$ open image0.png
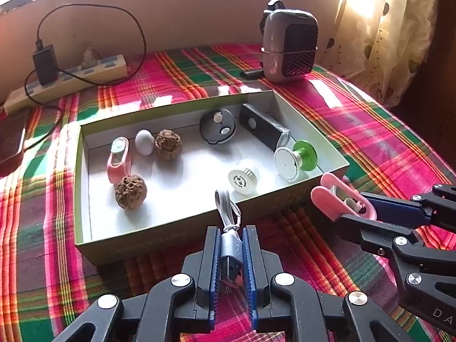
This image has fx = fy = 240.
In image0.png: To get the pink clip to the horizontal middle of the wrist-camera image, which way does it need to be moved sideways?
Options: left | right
left
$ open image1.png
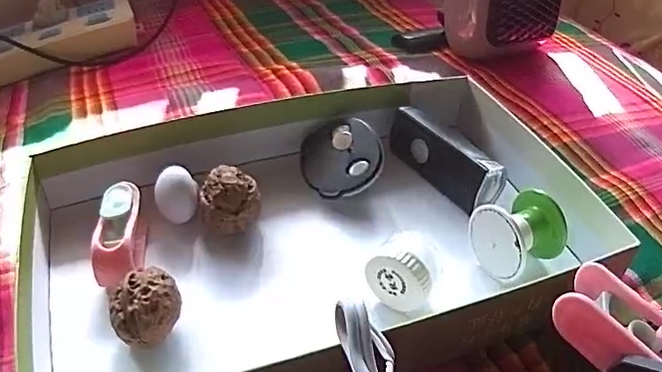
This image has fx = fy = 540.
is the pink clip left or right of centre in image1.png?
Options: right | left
right
